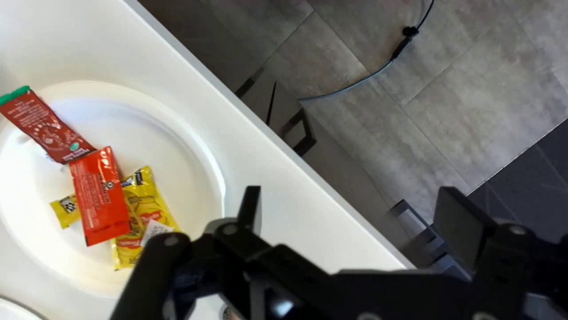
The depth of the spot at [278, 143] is 0.320 m.
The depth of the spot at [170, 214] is 0.331 m.
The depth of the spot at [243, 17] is 1.068 m.
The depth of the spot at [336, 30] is 1.088 m.
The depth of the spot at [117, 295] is 0.344 m.
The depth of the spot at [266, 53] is 1.106 m.
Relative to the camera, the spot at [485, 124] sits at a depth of 1.202 m.
